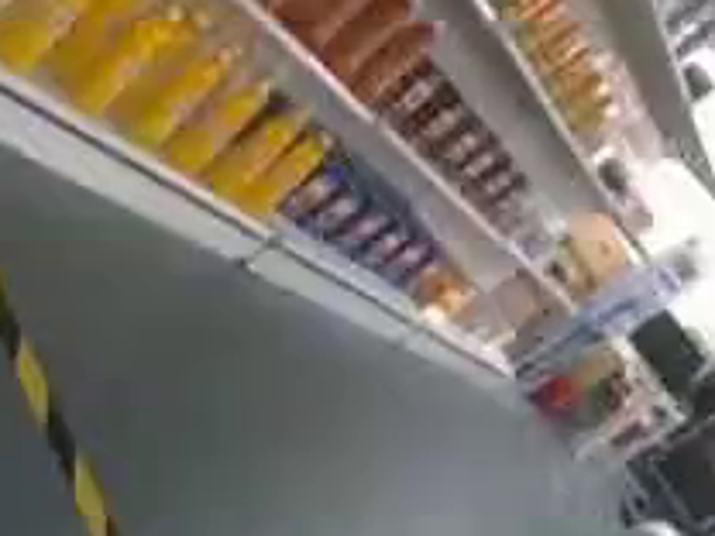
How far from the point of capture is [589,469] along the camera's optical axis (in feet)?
15.82

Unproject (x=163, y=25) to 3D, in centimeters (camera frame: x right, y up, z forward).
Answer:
(-31.8, 38.9, 189.5)

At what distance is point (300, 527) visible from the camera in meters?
1.82

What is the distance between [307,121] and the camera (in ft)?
7.55

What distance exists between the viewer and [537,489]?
3839mm

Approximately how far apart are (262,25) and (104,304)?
0.57 m

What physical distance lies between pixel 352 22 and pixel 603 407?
322.8cm

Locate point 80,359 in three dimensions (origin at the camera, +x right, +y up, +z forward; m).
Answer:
(-0.385, -0.128, 1.565)

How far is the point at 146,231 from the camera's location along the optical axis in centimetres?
217.0

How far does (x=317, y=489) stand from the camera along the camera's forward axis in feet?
6.61

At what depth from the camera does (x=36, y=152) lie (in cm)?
190.0

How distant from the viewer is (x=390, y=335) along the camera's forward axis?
3.39 meters

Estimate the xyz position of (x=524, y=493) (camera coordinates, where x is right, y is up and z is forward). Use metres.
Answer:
(0.531, -0.723, 3.615)

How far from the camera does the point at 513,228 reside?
11.056 ft

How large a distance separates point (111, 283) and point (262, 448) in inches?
14.86
